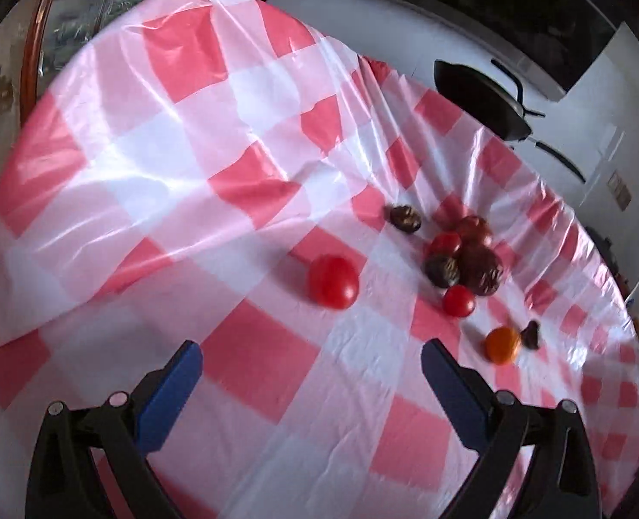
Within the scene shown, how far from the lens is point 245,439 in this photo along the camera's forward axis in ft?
0.34

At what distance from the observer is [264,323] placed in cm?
15.4

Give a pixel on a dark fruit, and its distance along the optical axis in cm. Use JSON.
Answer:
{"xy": [404, 217], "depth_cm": 30.7}

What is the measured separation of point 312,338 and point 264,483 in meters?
0.09

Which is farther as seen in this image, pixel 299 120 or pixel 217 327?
pixel 299 120

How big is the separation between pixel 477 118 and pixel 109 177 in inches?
26.62

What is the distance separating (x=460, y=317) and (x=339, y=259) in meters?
0.14

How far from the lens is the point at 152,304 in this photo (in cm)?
12.9

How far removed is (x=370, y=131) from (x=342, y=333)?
241mm

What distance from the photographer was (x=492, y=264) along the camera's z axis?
0.26 metres

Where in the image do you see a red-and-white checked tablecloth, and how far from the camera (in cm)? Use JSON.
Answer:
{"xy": [237, 329], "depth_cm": 14.4}

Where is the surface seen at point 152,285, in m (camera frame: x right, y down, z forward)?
(-0.101, 0.015, 0.137)

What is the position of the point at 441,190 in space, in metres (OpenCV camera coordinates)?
(0.177, -0.101, 0.347)

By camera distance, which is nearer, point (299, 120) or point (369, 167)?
point (299, 120)

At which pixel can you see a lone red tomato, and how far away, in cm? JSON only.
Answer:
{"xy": [333, 281], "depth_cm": 16.9}

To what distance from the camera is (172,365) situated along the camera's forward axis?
0.266 ft

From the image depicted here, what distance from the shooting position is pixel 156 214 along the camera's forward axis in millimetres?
132

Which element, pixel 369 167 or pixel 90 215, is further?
pixel 369 167

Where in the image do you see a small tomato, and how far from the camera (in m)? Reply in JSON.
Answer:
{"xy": [458, 300], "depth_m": 0.225}

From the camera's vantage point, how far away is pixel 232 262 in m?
0.18

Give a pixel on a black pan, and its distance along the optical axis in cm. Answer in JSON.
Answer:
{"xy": [481, 99], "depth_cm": 42.8}

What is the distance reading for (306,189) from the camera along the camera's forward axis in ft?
0.71
